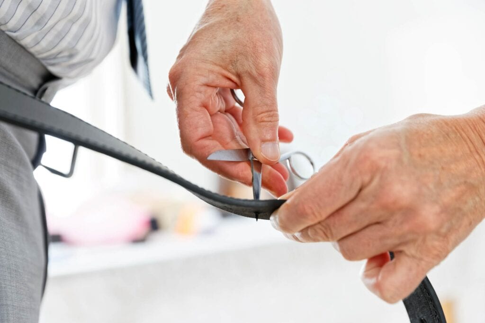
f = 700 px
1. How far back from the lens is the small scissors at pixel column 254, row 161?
56.1 cm.
